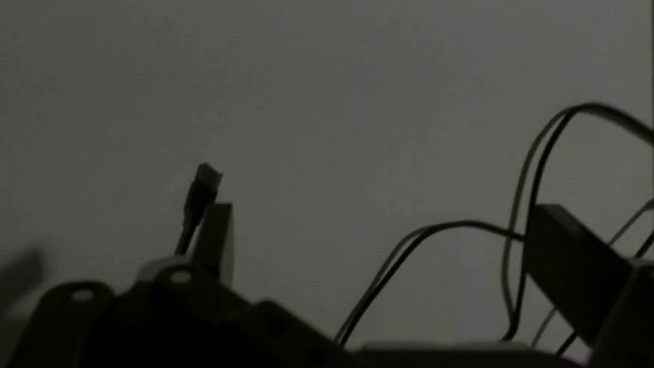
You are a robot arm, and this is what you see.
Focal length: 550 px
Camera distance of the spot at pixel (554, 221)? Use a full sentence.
The distance between the lens and the spot at pixel (554, 221) is 6.0in.
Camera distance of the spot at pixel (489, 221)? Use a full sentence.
The distance between the lens and the spot at pixel (489, 221) is 13.4in.
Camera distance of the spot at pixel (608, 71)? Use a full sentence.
The distance between the lens and the spot at pixel (608, 71) is 12.2in.
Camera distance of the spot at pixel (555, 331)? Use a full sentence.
The distance between the lens and the spot at pixel (555, 331) is 15.2in.
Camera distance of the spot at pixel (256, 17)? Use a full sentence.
The distance between the lens and the spot at pixel (256, 17) is 10.5in.
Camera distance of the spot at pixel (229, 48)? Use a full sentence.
The distance between the lens and the spot at pixel (229, 48) is 10.6in.
